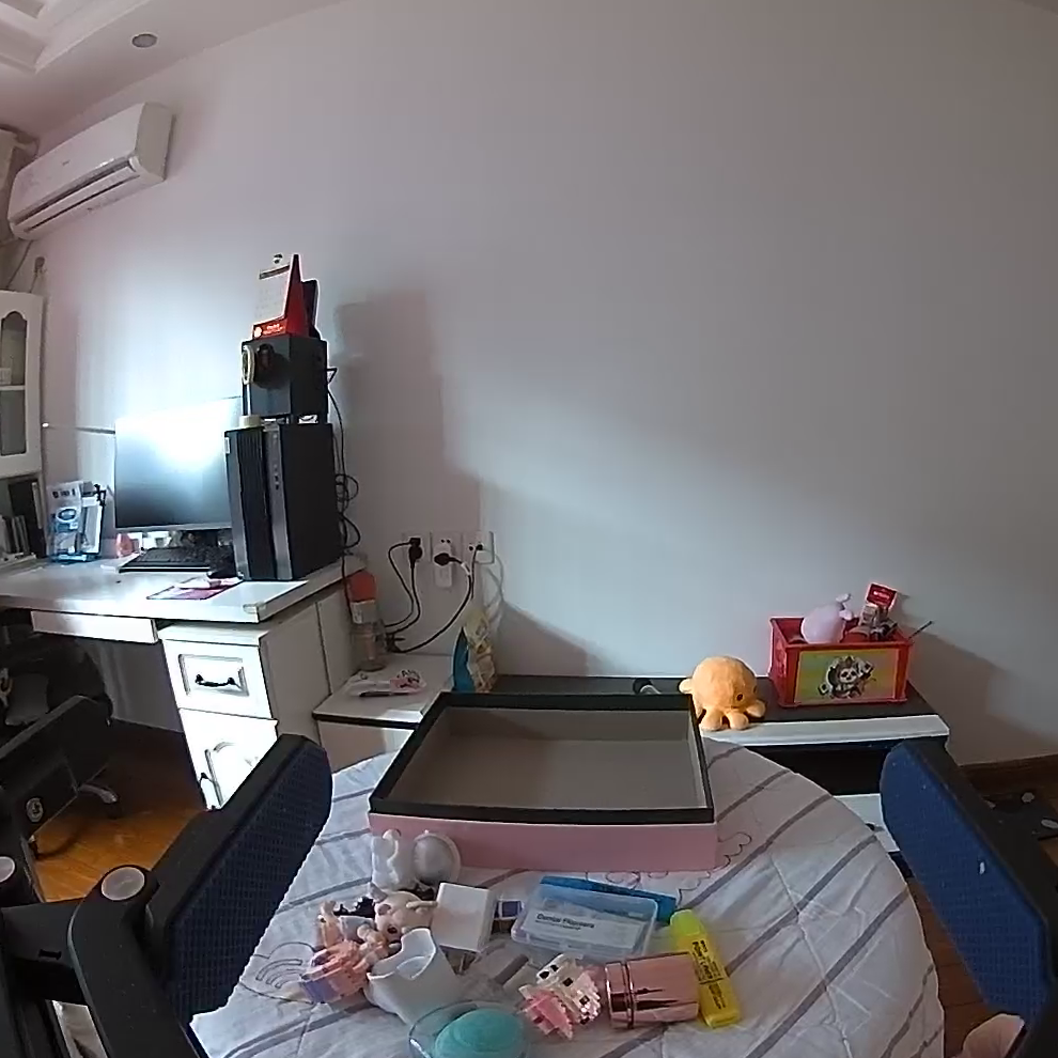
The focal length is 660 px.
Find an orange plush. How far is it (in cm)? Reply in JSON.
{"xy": [724, 686], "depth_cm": 141.8}
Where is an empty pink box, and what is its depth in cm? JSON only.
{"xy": [550, 841], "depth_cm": 47.8}
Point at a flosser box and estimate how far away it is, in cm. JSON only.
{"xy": [588, 916], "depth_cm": 38.9}
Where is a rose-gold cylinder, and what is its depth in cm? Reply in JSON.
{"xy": [647, 993], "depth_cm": 31.9}
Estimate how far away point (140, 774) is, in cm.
173.4
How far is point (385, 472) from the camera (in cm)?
169.1
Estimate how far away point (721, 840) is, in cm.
51.6
